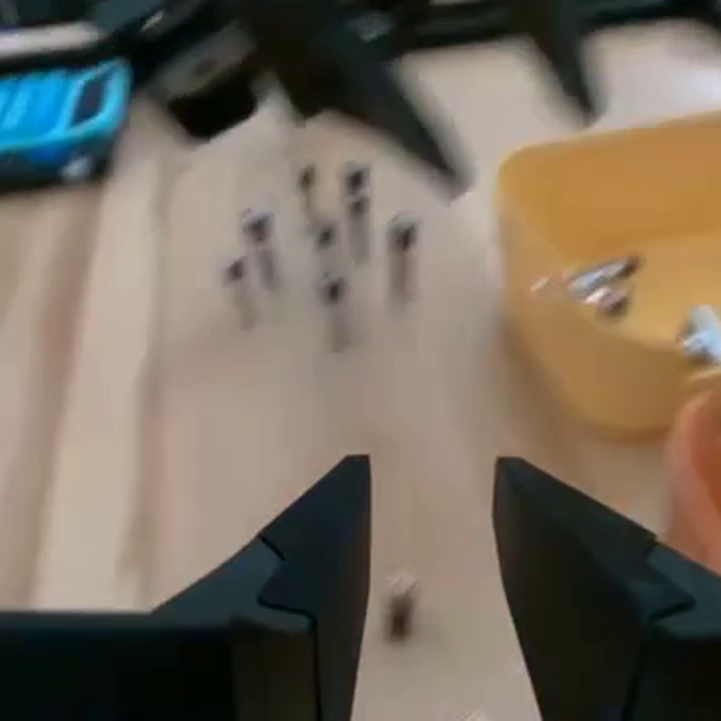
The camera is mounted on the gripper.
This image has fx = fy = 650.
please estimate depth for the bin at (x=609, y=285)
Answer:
Approx. 35.3cm
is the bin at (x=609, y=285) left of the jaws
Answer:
No
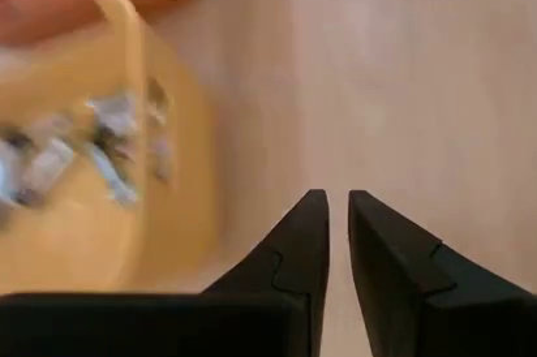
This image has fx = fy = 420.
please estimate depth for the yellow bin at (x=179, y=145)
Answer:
Approx. 20.0cm
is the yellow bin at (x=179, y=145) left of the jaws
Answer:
Yes
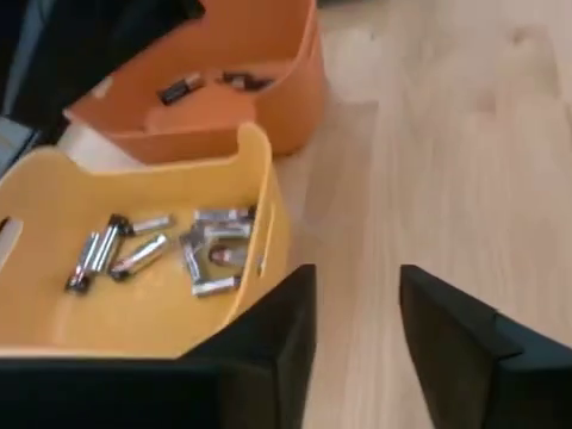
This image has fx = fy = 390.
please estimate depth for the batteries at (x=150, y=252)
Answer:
Approx. 28.9cm
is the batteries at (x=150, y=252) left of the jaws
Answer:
Yes
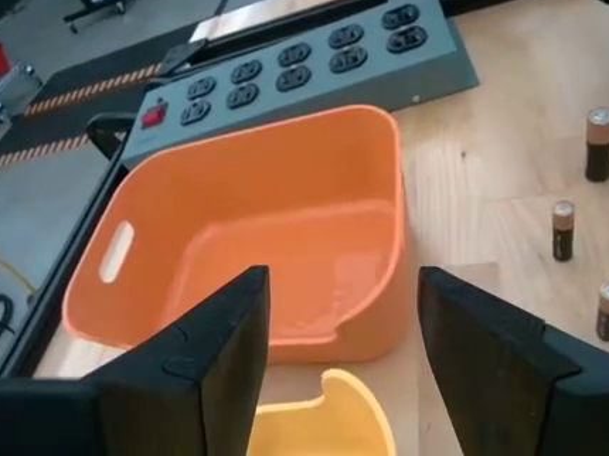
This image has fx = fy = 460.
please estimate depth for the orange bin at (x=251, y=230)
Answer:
Approx. 36.0cm
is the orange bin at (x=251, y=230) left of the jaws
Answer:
Yes
